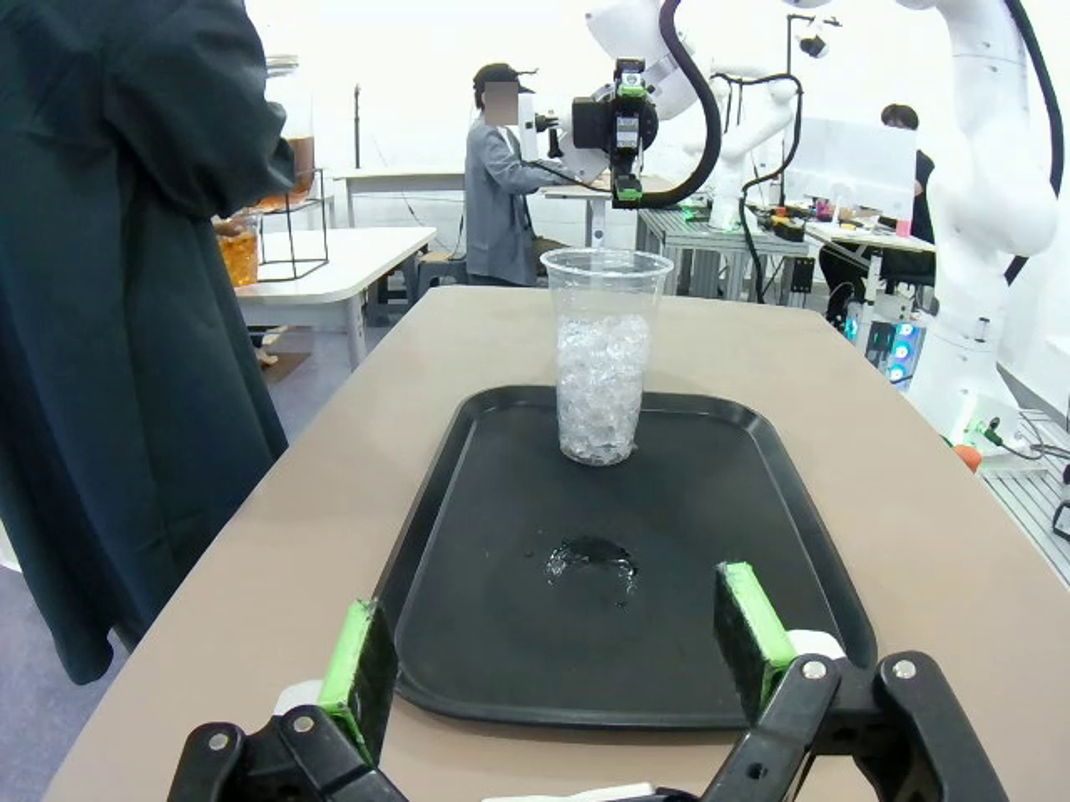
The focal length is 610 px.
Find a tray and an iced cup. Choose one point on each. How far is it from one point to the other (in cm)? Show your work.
Tray: at (519, 627), depth ≈ 30.4 cm
Iced cup: at (607, 291), depth ≈ 37.5 cm
Offset in the image plane ≈ 19.6 cm
Depth offset = 37.5 - 30.4 = 7.1 cm
Distance = sqrt(offset in the image plane^2 + depth offset^2) = sqrt(19.6^2 + 7.1^2) = 20.8 cm
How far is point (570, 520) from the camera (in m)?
0.389
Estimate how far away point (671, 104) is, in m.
0.670
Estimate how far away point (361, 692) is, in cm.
10.6
